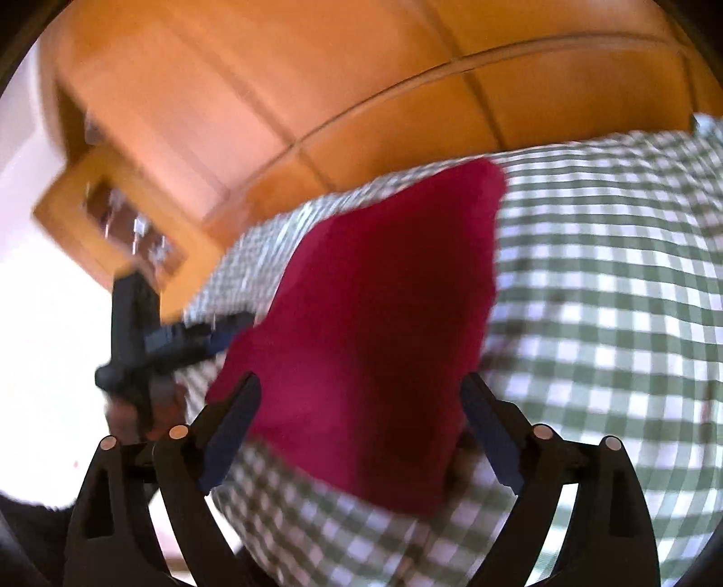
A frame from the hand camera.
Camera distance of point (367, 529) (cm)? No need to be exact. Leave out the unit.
14
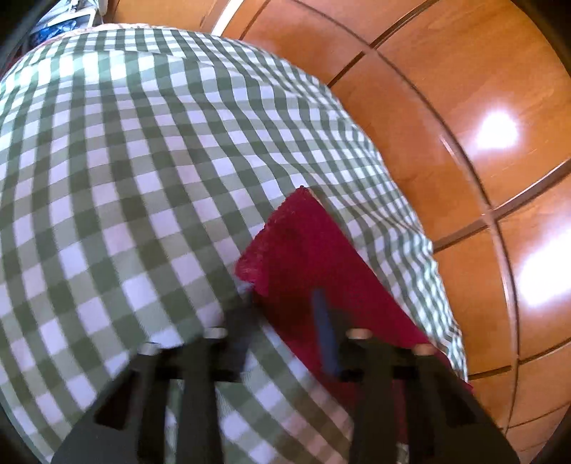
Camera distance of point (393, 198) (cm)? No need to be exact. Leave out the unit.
27
